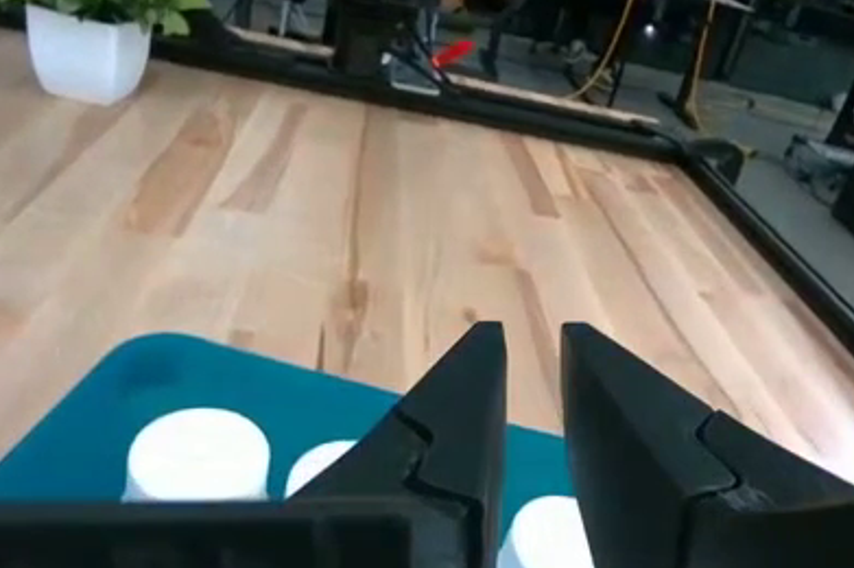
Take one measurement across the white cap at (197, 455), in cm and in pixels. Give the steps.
Actual size ≈ 3.4 cm
Opposite edges: (129, 455), (269, 455)
Size in pixels = 269 - 129 = 140 px
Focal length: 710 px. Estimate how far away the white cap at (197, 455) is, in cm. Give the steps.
Distance = focal length * actual size / size in pixels = 710 * 3.4 / 140 = 17.2 cm
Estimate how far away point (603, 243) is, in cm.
55.1
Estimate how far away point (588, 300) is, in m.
0.47
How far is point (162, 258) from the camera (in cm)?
39.0
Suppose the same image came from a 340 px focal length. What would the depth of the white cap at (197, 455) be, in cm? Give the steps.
Distance = focal length * actual size / size in pixels = 340 * 3.4 / 140 = 8.3 cm
